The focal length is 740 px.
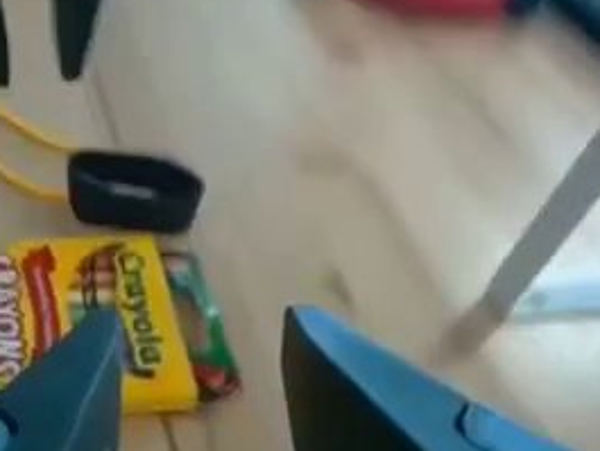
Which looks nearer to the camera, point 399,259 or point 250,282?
point 250,282

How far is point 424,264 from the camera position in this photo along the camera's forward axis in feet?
1.067

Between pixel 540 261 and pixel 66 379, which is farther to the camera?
pixel 540 261

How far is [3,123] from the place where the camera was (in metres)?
0.308

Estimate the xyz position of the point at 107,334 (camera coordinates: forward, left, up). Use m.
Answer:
(0.092, 0.025, -0.014)

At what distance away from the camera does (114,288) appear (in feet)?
0.811

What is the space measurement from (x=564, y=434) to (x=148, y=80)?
23.6cm

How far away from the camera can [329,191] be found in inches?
13.42

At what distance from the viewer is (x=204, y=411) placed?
0.237 meters

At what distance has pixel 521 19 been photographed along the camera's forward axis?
1.785 ft

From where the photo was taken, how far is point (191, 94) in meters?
0.365

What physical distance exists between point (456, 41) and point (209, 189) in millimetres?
243

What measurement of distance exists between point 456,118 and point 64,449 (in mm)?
380

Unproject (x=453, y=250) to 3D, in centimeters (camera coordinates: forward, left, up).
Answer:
(33.7, -6.4, -1.1)

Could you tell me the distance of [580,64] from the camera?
1.686 feet

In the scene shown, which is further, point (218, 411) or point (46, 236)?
point (46, 236)

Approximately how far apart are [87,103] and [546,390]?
0.227m
